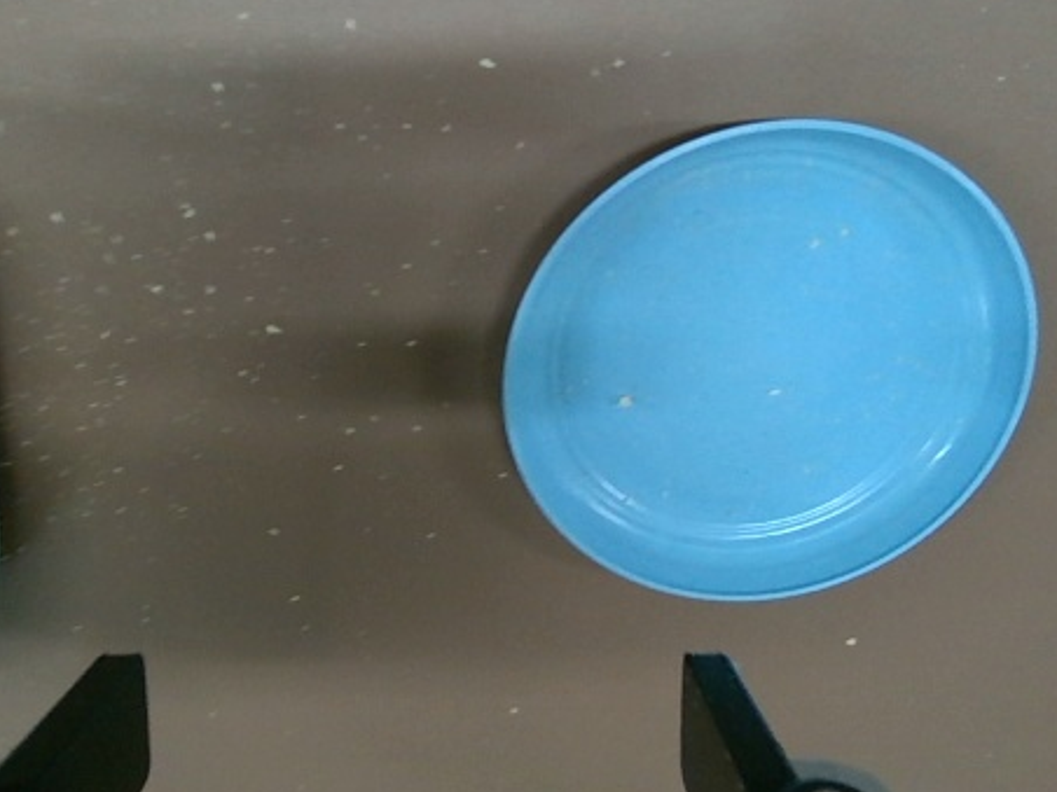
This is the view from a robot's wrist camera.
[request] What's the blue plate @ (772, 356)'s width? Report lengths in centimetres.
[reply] 19.7 centimetres.
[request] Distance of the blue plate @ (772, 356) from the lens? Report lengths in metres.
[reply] 0.354 metres.
